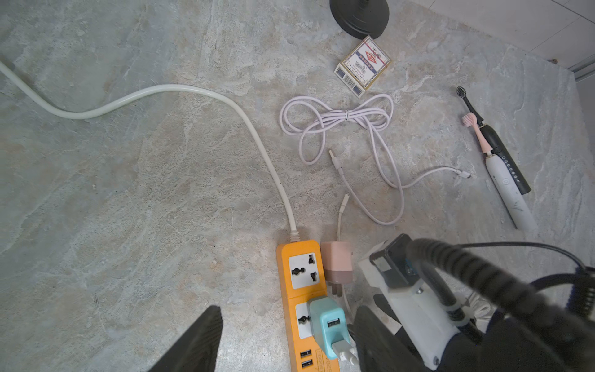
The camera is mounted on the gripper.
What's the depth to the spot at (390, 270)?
Approx. 17.8 cm.
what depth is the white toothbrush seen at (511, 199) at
Approx. 36.4 cm.
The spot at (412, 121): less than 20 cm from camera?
No.
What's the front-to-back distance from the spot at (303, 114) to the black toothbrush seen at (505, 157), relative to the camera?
Approx. 6.6 cm.
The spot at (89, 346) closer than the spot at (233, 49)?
Yes.
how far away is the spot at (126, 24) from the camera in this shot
Approx. 26.6 cm.
